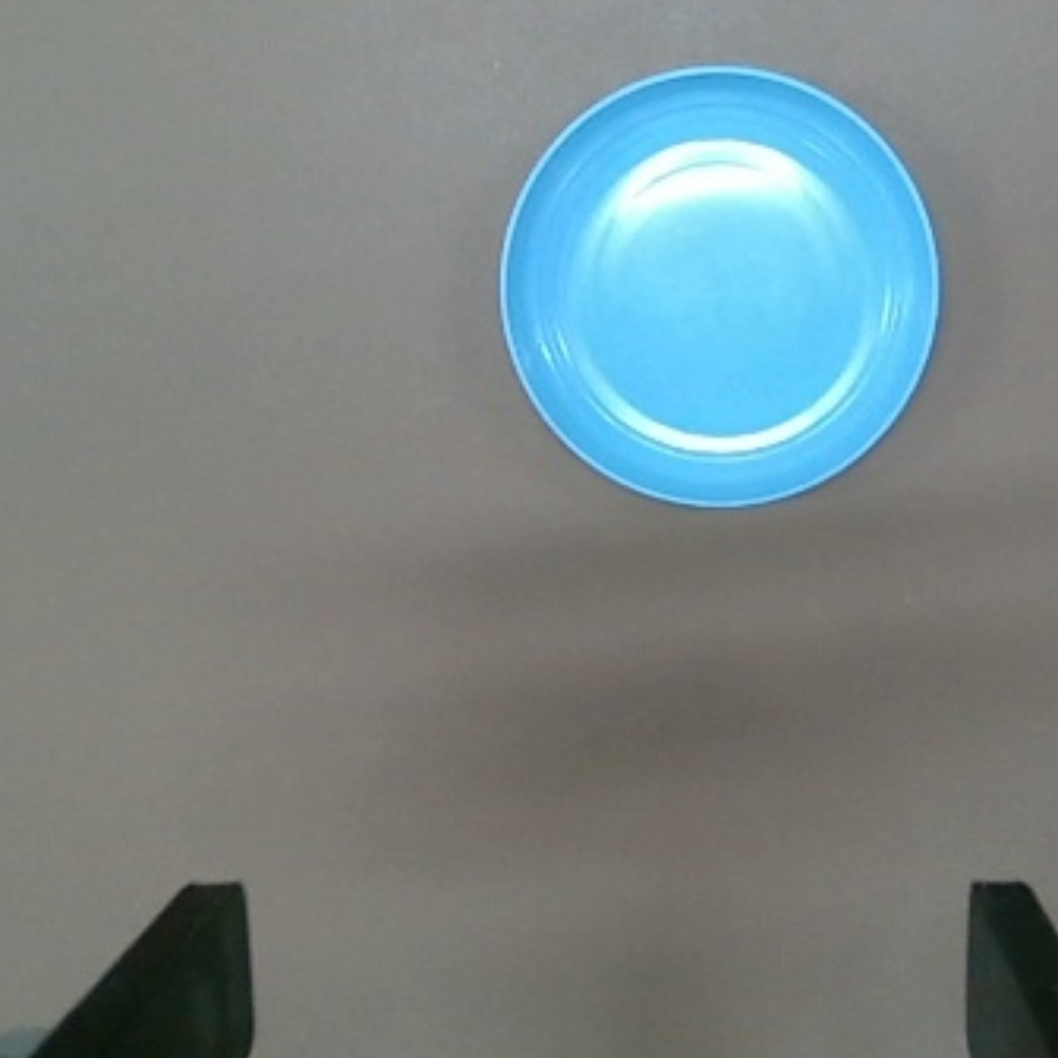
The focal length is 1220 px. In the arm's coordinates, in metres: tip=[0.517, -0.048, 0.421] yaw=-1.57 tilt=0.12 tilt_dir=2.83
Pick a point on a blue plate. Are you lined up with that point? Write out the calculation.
Blue plate: at (719, 291)
Spot straight below the gripper: (700, 402)
Offset right in the image ≈ 0.010 m
Offset up in the image ≈ 0.051 m
Image right, in the arm's axes = (cos(yaw), sin(yaw)) = (cos(-1.57), sin(-1.57)) = (0.001, -1.000)
Image up, in the arm's axes = (-sin(yaw), cos(yaw)) = (1.000, 0.001)
Move = offset right × image right + offset up × image up = 0.010 × (0.001, -1.000) + 0.051 × (1.000, 0.001) = (0.051, -0.010) m
Goal = tip + move = (0.517, -0.048) + (0.051, -0.010) = (0.568, -0.058) m
Length of the move = √(0.051² + (-0.010)²) = 0.052 m
Lined up (within 0.02 m)? 0.052 ≥ 0.02, so no
